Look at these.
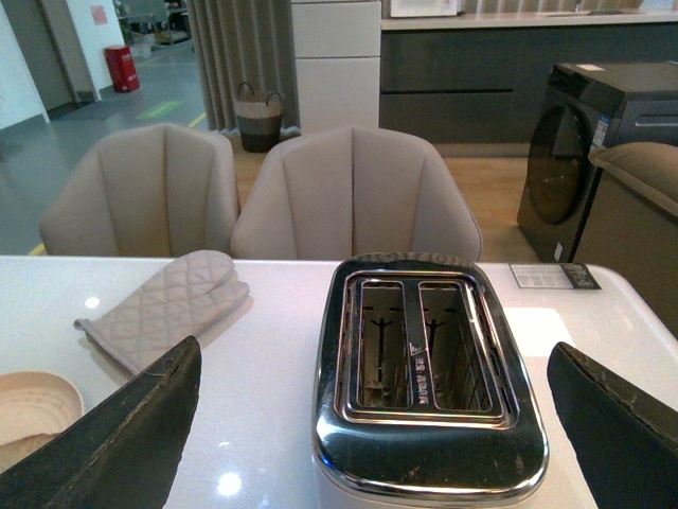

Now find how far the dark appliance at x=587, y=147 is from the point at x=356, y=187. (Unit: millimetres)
Best guess: 1292 millimetres.

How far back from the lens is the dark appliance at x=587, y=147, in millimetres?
About 1693 millimetres.

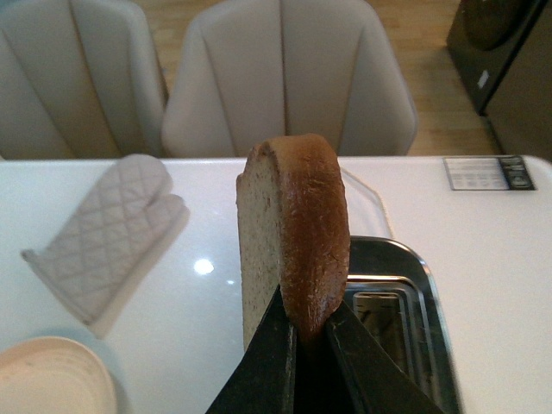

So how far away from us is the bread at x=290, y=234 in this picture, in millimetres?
80 millimetres.

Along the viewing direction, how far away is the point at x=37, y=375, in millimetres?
The depth is 426 millimetres.

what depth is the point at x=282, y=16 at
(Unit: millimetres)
Looks like 630 millimetres.

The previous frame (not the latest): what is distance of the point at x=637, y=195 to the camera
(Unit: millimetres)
1403 millimetres or so.

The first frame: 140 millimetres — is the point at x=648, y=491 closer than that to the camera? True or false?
True

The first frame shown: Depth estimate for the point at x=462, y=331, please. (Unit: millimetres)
Looks like 379 millimetres.

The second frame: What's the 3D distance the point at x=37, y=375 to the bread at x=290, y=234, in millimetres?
About 501 millimetres, straight-line.

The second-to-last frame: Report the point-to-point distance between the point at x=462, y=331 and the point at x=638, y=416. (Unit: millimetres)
The distance is about 313 millimetres.

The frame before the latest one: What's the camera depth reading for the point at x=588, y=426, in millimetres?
About 86 millimetres from the camera.

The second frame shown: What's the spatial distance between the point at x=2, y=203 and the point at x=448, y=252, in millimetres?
Around 746 millimetres.

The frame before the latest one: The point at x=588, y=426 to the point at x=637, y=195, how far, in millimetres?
They're about 1643 millimetres apart.

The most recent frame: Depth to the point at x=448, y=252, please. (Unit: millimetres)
505 millimetres, roughly.

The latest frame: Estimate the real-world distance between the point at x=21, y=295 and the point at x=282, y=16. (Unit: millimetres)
Approximately 632 millimetres.

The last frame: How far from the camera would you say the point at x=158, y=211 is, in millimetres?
Estimated at 541 millimetres.

